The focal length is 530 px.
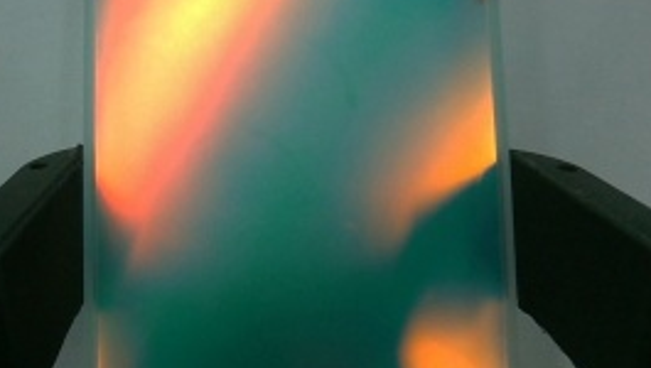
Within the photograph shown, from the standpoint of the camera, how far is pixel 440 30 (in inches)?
3.50

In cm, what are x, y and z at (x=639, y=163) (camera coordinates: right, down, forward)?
(6.1, -0.5, 11.4)

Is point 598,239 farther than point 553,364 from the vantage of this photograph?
No

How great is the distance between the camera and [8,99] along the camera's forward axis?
0.097 m

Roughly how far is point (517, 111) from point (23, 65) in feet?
0.309

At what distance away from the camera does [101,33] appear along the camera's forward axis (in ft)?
0.265

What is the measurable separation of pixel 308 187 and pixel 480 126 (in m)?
0.029

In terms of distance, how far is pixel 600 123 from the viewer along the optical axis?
113 mm

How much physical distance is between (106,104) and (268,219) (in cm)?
3.2

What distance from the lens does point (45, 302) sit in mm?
72

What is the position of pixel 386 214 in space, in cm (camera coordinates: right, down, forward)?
(0.9, 0.5, 8.7)

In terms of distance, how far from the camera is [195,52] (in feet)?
0.276

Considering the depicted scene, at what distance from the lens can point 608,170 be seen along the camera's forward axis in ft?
0.372

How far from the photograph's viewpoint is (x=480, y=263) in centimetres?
8.9

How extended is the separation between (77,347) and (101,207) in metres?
0.025

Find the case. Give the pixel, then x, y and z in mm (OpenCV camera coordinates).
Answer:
(296,153), at (-5, -5, 86)
